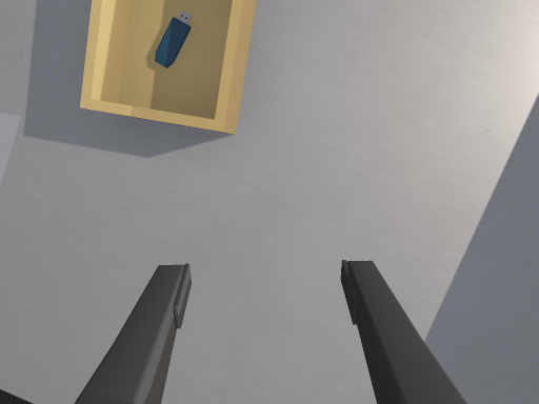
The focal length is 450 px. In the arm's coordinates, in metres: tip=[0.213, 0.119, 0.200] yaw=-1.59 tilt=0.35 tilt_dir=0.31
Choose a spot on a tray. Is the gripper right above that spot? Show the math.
Tray: pixel (186, 79)
Going straight down, the gripper lands at: (298, 194)
Offset right in the image ≈ -0.079 m
Offset up in the image ≈ 0.084 m
Image right, in the arm's axes = (cos(yaw), sin(yaw)) = (cos(-1.59), sin(-1.59)) = (-0.019, -1.000)
Image up, in the arm's axes = (-sin(yaw), cos(yaw)) = (1.000, -0.019)
Move = offset right × image right + offset up × image up = -0.079 × (-0.019, -1.000) + 0.084 × (1.000, -0.019) = (0.086, 0.077) m
Target = tip + move = (0.213, 0.119) + (0.086, 0.077) = (0.299, 0.196) m
Distance to move = √(0.086² + 0.077²) = 0.115 m
Lined up (within 0.02 m)? 0.115 ≥ 0.02, so no
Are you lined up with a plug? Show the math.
Plug: pixel (173, 40)
Going straight down, the gripper lands at: (298, 194)
Offset right in the image ≈ -0.085 m
Offset up in the image ≈ 0.109 m
Image right, in the arm's axes = (cos(yaw), sin(yaw)) = (cos(-1.59), sin(-1.59)) = (-0.019, -1.000)
Image up, in the arm's axes = (-sin(yaw), cos(yaw)) = (1.000, -0.019)
Move = offset right × image right + offset up × image up = -0.085 × (-0.019, -1.000) + 0.109 × (1.000, -0.019) = (0.111, 0.083) m
Target = tip + move = (0.213, 0.119) + (0.111, 0.083) = (0.324, 0.202) m
Distance to move = √(0.111² + 0.083²) = 0.139 m
Lined up (within 0.02 m)? 0.139 ≥ 0.02, so no
